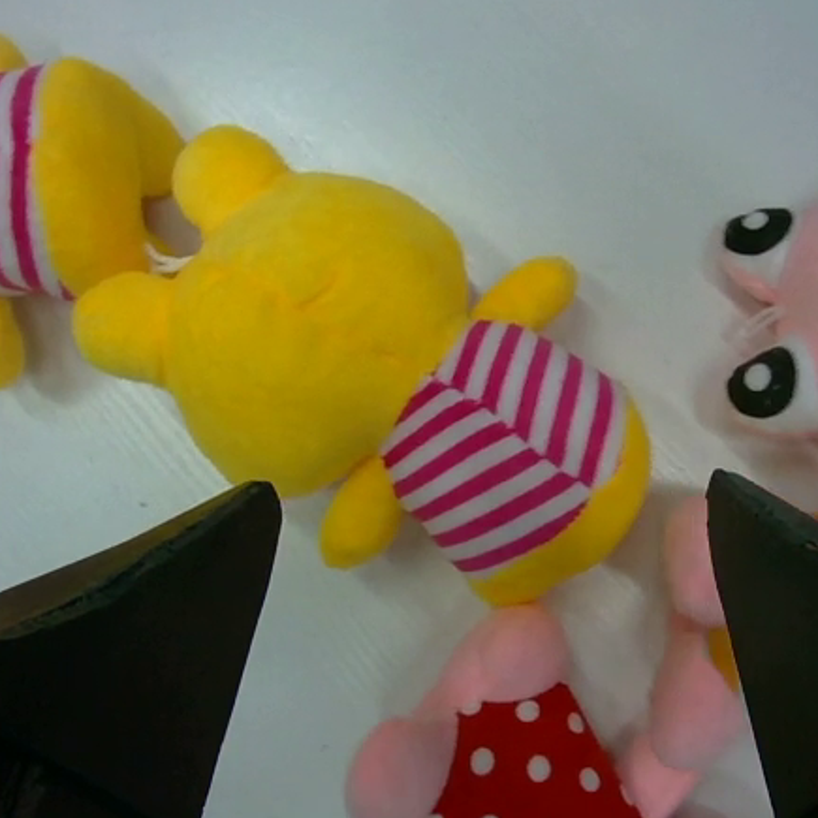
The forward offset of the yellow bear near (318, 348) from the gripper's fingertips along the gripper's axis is 8.1 cm.
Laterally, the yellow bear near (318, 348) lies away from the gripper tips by 5.7 cm left.
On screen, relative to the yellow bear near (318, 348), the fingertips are lower.
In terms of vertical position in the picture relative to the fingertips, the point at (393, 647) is further down.
